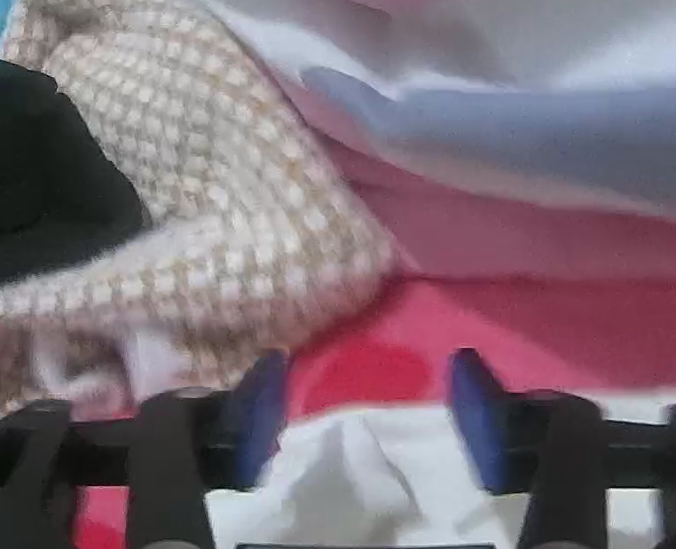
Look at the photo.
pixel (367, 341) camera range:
0.250 m.
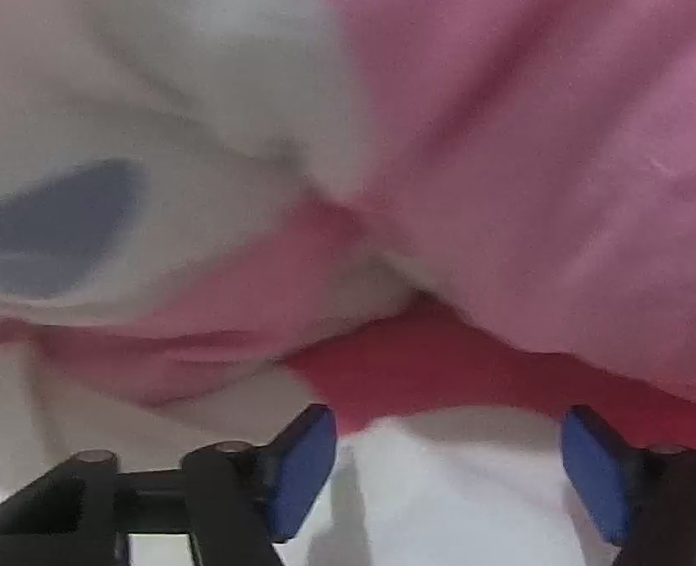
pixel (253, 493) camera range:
0.093 m.
